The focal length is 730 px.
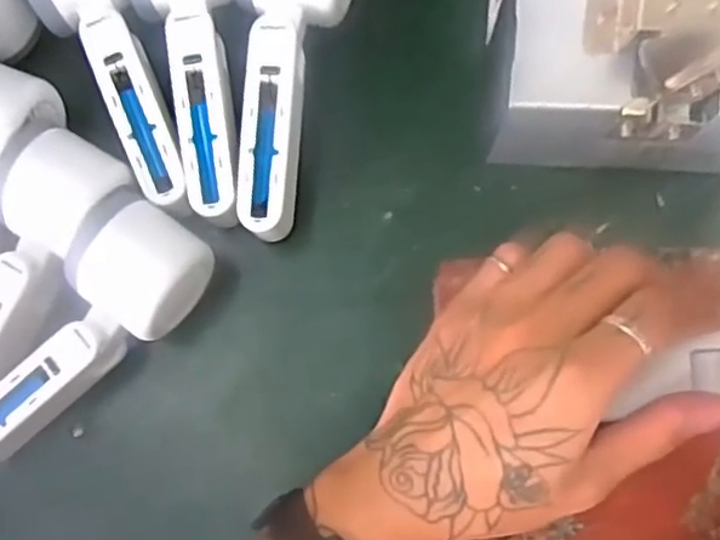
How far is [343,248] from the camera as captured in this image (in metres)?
0.393

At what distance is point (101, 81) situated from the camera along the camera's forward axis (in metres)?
0.369

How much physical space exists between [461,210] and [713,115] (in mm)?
119

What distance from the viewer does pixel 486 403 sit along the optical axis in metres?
0.281

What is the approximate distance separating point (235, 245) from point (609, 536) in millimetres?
234

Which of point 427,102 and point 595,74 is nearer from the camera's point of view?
point 595,74

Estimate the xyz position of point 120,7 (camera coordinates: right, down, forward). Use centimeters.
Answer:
(-12.3, -13.1, 38.4)

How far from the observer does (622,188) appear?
39.3 centimetres

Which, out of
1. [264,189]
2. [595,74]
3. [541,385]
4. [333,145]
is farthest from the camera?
[333,145]

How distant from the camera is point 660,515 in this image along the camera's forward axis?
324mm

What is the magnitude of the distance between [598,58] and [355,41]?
13.9cm

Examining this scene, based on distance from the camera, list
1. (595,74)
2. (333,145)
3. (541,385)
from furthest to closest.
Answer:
1. (333,145)
2. (595,74)
3. (541,385)

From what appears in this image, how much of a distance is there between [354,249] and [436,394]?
0.118 metres

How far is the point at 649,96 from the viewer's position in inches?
12.61

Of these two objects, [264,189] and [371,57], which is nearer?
[264,189]

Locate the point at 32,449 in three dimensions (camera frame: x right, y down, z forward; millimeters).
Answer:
(-179, 97, 374)

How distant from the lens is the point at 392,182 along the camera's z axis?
400mm

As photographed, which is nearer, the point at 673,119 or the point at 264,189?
the point at 673,119

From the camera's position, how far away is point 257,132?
36.6 cm

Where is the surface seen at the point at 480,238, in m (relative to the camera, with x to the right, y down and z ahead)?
(0.061, -0.014, 0.391)

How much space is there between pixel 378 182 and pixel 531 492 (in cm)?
18.8

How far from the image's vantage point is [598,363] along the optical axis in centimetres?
27.4

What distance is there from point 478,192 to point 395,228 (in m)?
0.046
